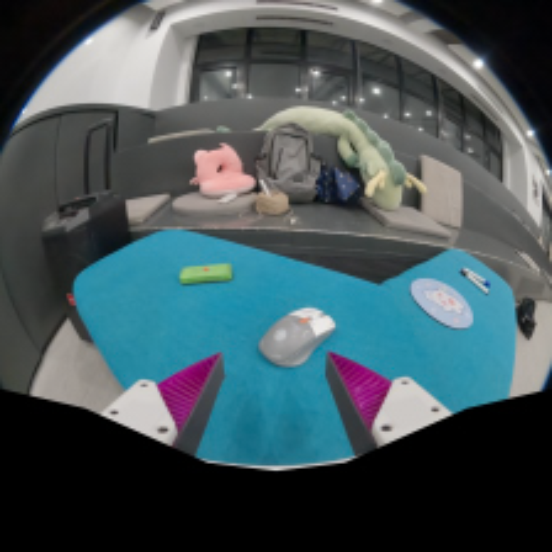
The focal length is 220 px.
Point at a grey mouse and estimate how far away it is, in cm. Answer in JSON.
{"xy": [294, 338], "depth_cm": 27.5}
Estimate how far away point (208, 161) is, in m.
0.964
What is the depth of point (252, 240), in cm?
75.2
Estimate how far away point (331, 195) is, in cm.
108.6
